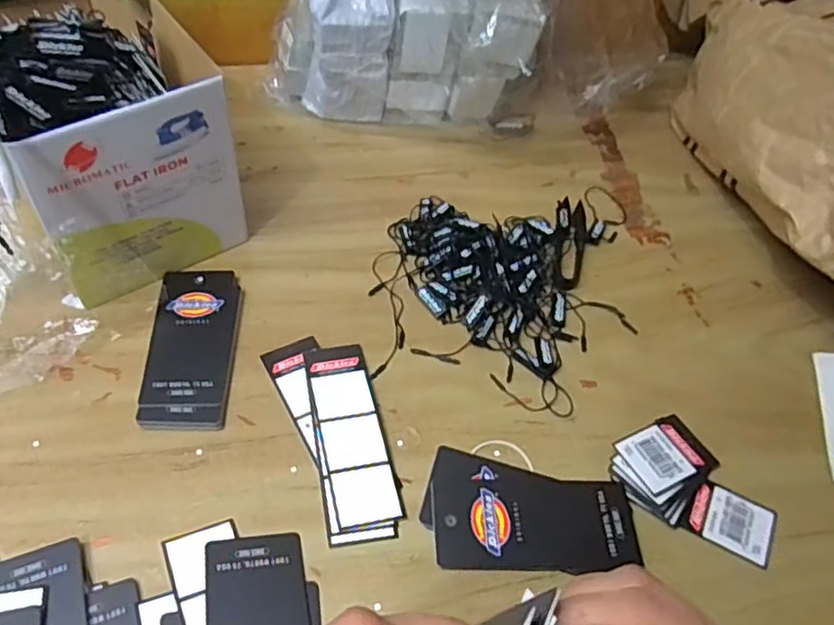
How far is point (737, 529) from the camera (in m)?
0.355
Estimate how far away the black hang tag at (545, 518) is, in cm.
35.5
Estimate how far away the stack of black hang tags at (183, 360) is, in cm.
41.4
